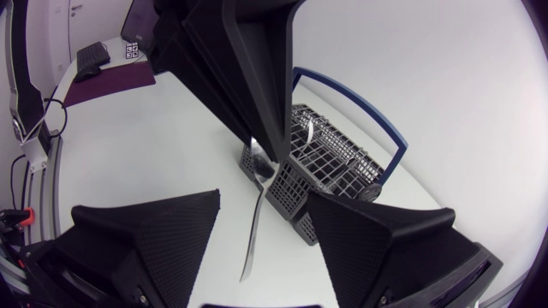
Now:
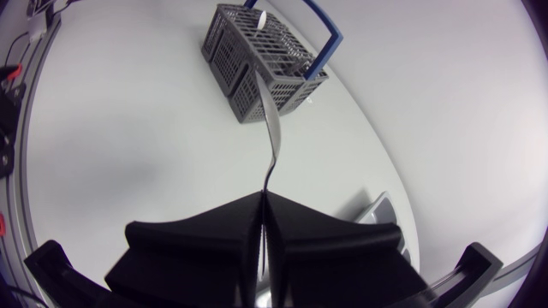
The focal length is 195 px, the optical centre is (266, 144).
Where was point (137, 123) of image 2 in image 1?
[208, 283]
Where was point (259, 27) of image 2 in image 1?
[309, 140]
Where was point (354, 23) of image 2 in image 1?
[373, 75]
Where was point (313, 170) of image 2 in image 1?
hidden
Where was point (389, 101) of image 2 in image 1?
[424, 147]
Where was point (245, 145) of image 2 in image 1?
[322, 268]
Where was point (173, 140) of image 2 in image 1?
[254, 291]
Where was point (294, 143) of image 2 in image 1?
hidden
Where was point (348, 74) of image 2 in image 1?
[378, 130]
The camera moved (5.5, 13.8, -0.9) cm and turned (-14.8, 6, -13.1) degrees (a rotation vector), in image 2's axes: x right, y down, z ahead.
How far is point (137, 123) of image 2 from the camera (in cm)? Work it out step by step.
In image 1: (208, 283)
Lens distortion: too large to triangulate
Depth by eye ≈ 24.4 cm
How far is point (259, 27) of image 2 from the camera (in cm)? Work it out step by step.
In image 1: (309, 140)
Lens distortion: too large to triangulate
Depth by eye ≈ 30.0 cm
